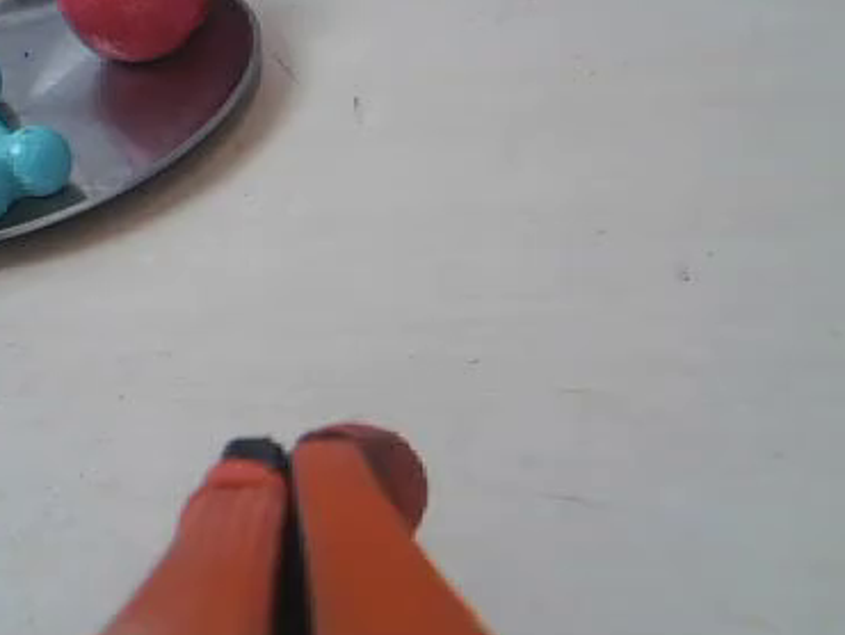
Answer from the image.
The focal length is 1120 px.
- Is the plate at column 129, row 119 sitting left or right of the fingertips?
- Left
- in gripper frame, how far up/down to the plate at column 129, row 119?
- Down 7.4 cm
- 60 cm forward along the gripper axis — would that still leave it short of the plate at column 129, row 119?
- No
